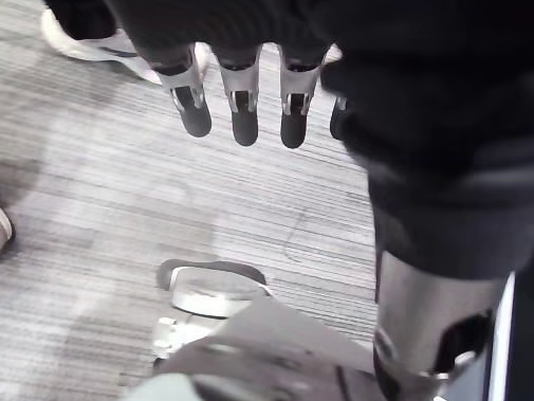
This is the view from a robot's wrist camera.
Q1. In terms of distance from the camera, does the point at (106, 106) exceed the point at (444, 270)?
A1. yes

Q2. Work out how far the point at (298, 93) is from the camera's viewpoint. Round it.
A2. 16 cm

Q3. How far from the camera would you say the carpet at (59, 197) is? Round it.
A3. 55 cm

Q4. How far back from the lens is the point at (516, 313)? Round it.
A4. 49 cm

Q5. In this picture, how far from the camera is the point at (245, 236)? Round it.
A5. 59 cm

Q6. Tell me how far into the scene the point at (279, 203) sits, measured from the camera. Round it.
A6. 61 cm

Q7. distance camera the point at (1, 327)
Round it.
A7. 49 cm

